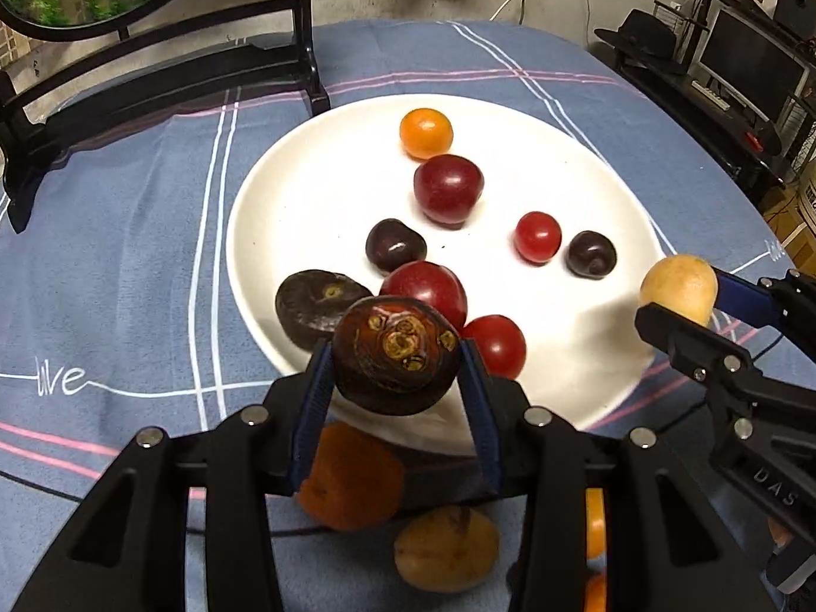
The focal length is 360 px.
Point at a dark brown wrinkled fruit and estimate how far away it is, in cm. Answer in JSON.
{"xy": [396, 352], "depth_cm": 10.7}
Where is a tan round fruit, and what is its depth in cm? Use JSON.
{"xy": [448, 550], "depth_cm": 9.7}
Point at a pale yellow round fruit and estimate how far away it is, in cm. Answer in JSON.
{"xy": [682, 283], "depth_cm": 11.1}
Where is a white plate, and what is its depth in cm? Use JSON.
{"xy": [307, 205], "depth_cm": 21.9}
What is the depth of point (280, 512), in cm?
12.2
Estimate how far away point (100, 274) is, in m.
0.186
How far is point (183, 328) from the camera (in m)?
0.170
